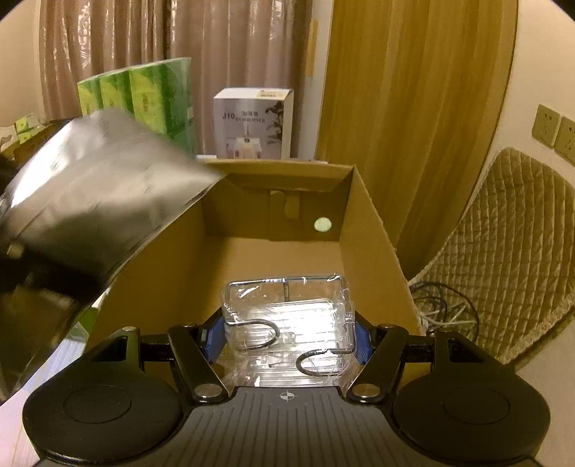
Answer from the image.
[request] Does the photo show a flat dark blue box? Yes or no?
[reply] no
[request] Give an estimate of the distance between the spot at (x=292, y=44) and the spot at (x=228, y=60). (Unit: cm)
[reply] ~33.1cm
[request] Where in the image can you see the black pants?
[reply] no black pants in view
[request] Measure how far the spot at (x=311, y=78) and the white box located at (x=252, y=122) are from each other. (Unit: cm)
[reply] ~52.7cm
